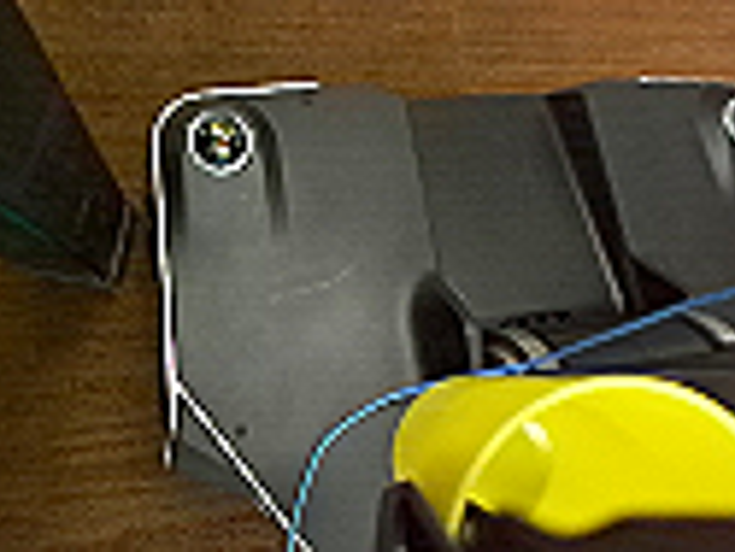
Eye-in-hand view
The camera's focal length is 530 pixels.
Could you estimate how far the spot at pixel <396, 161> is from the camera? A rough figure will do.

About 0.48 meters from the camera.

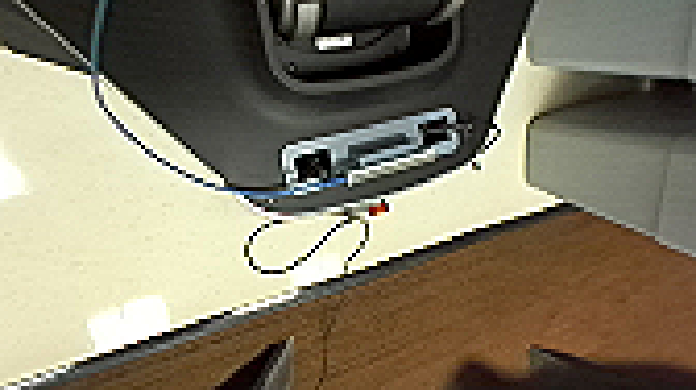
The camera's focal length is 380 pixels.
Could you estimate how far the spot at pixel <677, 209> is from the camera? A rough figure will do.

About 0.70 meters from the camera.

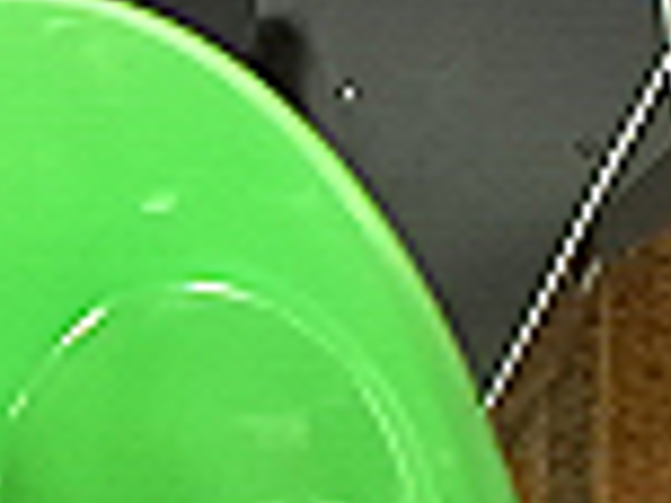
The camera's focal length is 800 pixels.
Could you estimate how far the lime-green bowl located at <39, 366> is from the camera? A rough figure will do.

About 0.19 meters from the camera.

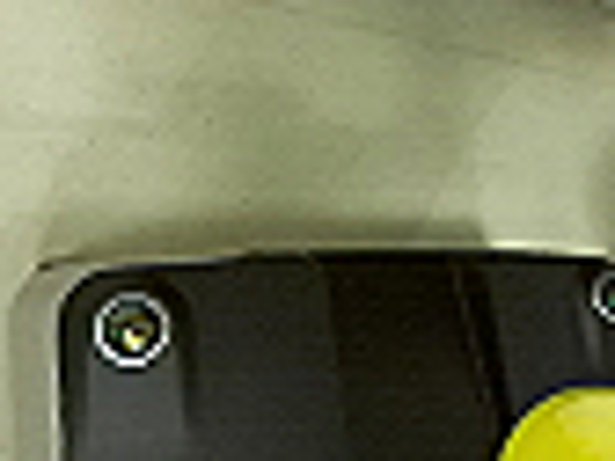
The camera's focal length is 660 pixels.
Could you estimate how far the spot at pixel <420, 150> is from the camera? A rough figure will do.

About 1.04 meters from the camera.

